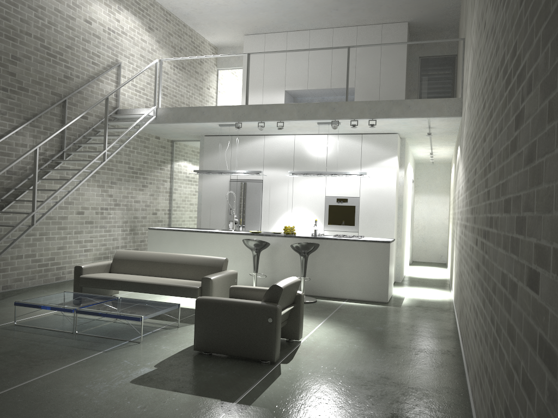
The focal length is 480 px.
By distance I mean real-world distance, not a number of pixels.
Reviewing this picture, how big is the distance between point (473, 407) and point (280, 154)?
7288mm

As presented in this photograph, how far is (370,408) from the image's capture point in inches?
137

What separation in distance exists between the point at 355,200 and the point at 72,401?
23.4 feet

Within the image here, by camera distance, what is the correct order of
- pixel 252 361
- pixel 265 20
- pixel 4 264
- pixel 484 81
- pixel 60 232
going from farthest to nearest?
pixel 265 20 > pixel 60 232 > pixel 4 264 > pixel 252 361 > pixel 484 81

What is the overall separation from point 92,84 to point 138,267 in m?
4.02

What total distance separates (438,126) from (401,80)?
3.30 m

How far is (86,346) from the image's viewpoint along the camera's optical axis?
4.71m

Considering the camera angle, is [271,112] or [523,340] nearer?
[523,340]

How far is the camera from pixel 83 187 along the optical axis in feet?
29.1

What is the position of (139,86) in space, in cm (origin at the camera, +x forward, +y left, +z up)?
(1040, 300, 263)

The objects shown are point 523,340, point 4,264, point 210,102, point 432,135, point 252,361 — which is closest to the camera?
point 523,340

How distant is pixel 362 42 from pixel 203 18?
3.92m

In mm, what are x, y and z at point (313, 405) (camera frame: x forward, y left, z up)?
(3495, -250, -1421)

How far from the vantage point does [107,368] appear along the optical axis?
13.4ft

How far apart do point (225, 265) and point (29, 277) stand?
345 centimetres

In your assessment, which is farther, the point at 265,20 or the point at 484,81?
the point at 265,20

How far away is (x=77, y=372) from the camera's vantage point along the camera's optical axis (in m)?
3.98

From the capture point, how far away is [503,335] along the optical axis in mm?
2212

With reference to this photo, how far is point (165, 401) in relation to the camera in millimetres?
3460

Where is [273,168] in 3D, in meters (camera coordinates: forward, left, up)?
(10.22, 0.12, 0.85)

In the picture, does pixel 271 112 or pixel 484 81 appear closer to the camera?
pixel 484 81

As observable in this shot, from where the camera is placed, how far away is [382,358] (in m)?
4.69

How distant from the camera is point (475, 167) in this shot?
14.3 feet
